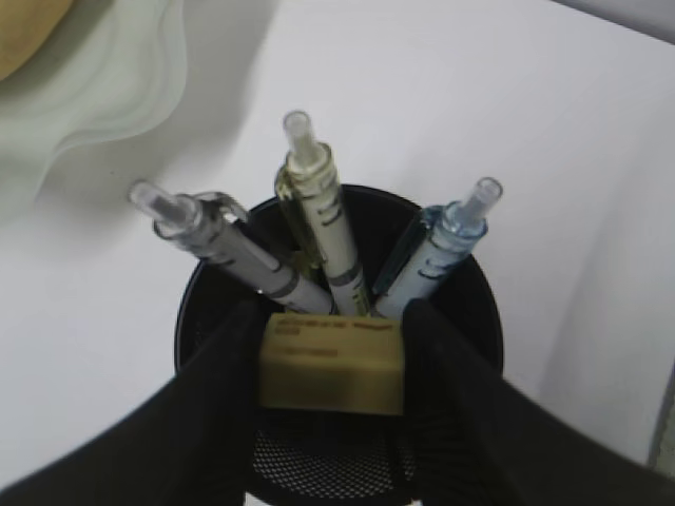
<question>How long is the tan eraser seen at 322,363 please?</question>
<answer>29 mm</answer>
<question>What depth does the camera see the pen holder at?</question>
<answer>144 mm</answer>
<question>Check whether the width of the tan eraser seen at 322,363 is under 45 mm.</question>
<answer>yes</answer>
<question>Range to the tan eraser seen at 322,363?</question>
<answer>106 mm</answer>
